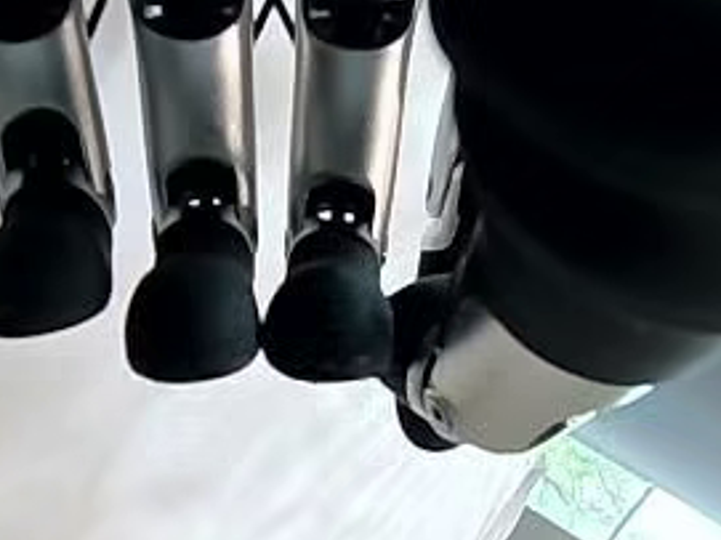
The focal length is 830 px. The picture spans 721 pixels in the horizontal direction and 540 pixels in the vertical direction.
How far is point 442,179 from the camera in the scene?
0.483ft

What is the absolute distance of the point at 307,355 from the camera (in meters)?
0.117

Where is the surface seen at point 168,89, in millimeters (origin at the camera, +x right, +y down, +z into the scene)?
(-30, -28, 135)

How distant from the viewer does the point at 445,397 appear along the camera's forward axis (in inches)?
4.03

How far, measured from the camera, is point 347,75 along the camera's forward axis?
12.7 cm

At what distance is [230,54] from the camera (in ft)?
0.437

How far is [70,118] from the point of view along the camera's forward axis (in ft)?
0.427

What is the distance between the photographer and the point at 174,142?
140 millimetres

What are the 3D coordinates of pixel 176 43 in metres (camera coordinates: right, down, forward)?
(-0.027, -0.033, 0.127)

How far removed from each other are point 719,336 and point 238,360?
6.6 centimetres

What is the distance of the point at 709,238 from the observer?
2.79 inches

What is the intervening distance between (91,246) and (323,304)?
0.125 ft

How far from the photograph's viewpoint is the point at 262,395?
348 mm

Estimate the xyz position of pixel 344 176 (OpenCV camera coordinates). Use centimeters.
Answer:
(-0.3, -1.5, 13.7)

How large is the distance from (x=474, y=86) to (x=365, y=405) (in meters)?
0.401
